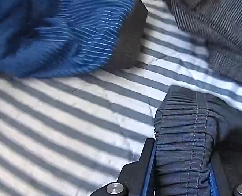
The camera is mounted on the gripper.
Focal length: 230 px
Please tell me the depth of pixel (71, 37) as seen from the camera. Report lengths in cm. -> 26.8 centimeters
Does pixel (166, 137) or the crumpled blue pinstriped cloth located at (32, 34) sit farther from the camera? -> the crumpled blue pinstriped cloth located at (32, 34)
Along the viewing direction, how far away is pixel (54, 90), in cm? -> 27.1 centimeters
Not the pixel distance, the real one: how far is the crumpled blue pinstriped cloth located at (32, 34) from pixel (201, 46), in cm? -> 23.2 centimeters
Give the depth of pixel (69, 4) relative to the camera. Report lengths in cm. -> 29.5 centimeters
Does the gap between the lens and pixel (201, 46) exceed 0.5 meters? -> no
